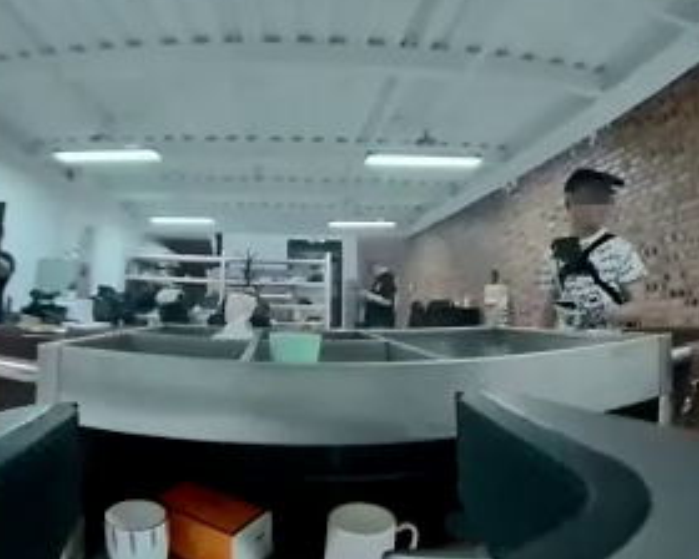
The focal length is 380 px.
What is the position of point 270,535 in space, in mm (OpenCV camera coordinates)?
(-97, 365, 484)

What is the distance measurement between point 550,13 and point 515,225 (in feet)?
8.291

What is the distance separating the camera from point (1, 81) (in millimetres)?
1983

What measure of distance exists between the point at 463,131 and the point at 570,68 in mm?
1423

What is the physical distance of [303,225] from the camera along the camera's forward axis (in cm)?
533.8

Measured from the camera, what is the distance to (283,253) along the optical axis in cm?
540.2

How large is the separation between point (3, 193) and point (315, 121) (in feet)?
12.307

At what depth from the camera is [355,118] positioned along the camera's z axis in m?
3.745

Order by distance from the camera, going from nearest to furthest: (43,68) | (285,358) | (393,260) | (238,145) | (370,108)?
(285,358) → (43,68) → (370,108) → (238,145) → (393,260)

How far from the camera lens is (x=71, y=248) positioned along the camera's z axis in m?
4.343

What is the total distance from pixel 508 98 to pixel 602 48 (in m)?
0.997

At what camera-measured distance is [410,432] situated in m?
0.373

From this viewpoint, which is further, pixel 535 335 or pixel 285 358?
pixel 535 335

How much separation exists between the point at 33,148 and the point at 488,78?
5104 millimetres

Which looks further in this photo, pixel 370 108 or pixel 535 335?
pixel 370 108

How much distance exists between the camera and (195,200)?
15.975 feet

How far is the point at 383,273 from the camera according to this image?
15.605 ft

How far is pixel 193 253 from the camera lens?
204.98 inches

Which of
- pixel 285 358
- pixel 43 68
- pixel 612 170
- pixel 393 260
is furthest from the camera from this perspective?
pixel 393 260

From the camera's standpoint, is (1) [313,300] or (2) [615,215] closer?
(2) [615,215]

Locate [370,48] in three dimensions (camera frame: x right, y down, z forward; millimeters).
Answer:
(207, -1687, 2463)

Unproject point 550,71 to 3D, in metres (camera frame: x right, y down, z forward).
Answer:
(1.760, -1.671, 2.756)

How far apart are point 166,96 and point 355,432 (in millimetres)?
3637
